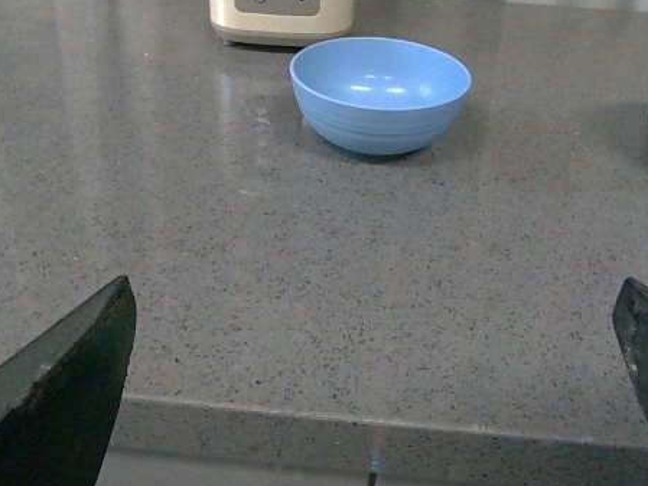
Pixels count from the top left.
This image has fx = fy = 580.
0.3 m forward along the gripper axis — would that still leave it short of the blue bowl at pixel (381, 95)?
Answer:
Yes
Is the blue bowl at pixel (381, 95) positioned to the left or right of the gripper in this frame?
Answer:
right
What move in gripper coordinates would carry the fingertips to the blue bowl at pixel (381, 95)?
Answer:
0.048 m to the right / 0.117 m down / 0.385 m forward
